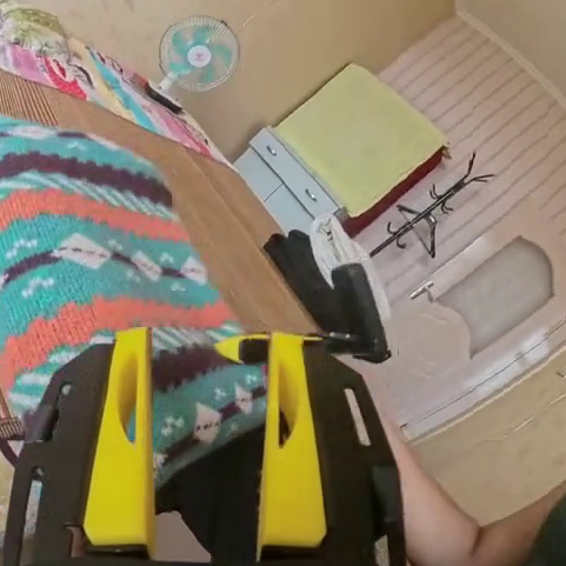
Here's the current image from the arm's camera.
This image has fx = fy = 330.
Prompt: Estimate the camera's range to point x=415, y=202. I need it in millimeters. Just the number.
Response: 3015

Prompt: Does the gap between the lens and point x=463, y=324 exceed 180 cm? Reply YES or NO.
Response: YES

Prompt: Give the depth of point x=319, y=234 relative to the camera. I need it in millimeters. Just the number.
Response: 1150

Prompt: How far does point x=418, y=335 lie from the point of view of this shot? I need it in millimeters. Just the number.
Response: 3021

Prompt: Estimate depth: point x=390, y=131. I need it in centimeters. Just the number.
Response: 273.9

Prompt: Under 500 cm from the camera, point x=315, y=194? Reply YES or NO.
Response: YES

